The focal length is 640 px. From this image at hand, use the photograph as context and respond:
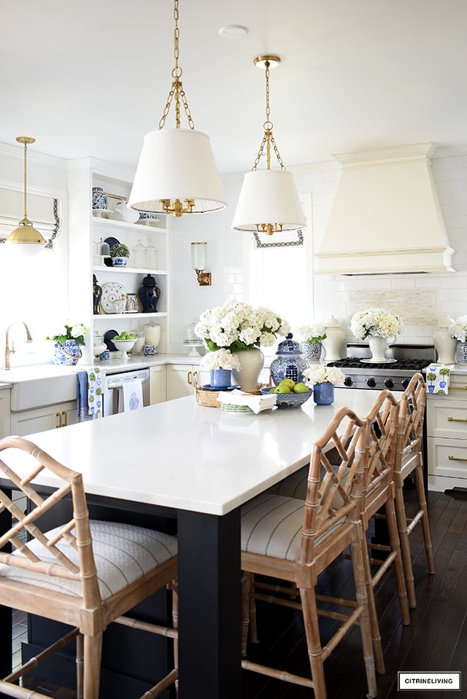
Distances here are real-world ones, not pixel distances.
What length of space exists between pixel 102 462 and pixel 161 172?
1030 mm

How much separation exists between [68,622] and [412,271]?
13.1 feet

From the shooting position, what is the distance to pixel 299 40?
312cm

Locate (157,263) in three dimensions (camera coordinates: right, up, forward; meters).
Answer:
(-0.79, 0.89, 6.59)

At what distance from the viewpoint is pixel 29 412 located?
4418 mm

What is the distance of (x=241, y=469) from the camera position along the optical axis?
6.41 feet

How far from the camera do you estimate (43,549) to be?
1.88 m

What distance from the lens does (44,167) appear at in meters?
5.27

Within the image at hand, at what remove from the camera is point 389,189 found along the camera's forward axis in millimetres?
5160

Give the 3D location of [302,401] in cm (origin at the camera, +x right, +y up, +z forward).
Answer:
(33, -25, 306)

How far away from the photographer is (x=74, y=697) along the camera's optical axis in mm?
2275

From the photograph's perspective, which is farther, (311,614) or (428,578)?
(428,578)

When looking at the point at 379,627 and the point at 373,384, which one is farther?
the point at 373,384

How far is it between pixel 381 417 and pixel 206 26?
6.38ft

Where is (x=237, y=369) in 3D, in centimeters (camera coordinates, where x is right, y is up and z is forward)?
(2, -10, 314)

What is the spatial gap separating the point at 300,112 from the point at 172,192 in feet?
7.66

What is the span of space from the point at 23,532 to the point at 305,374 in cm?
210

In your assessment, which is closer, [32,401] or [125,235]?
[32,401]

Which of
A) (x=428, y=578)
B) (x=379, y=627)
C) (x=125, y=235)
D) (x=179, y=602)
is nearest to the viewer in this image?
(x=179, y=602)

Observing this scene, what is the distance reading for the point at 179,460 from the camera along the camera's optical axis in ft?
6.77

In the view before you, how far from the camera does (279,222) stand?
3061 millimetres

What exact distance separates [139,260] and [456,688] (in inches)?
190

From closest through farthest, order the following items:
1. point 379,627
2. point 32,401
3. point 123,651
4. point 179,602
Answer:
point 179,602 → point 123,651 → point 379,627 → point 32,401
